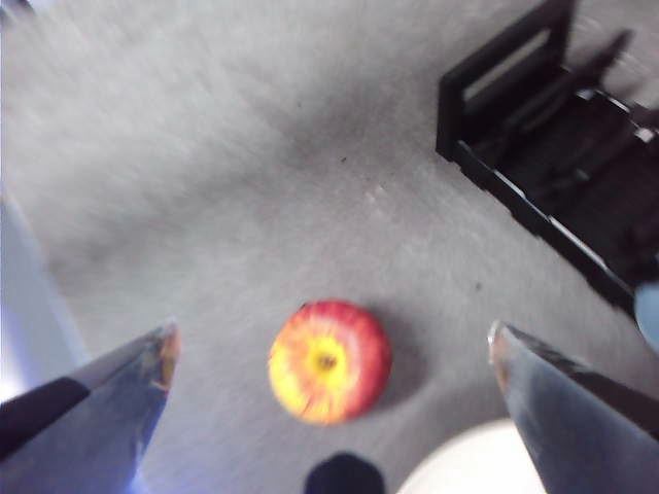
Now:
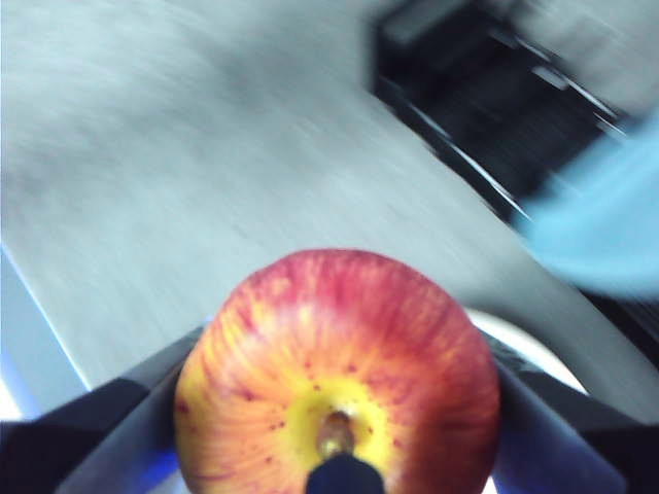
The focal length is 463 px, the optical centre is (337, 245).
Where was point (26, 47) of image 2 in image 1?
[99, 118]
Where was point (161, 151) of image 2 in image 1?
[223, 216]
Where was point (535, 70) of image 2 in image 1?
[618, 122]
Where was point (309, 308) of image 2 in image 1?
moved
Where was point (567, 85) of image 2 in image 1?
[655, 136]
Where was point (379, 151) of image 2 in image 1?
[448, 213]
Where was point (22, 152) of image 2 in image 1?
[90, 218]
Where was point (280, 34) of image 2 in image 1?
[343, 98]
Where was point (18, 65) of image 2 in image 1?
[90, 135]
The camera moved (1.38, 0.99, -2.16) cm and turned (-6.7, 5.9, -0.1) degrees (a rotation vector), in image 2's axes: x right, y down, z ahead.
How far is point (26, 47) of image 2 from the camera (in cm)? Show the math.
Match in image 1: (99, 118)
Lens distortion: small
Without the rotation = (99, 118) rotated by (6.7, -5.9, 0.1) degrees = (23, 47)
Parallax in x = 23 - 26 = -3 px, too small to triangulate
Depth ≈ 41.9 cm
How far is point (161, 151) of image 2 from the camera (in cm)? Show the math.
Match in image 1: (223, 216)
Lens distortion: small
Without the rotation = (223, 216) rotated by (6.7, -5.9, 0.1) degrees = (169, 159)
Parallax in x = 169 - 161 = 8 px, too small to triangulate
Depth ≈ 38.0 cm
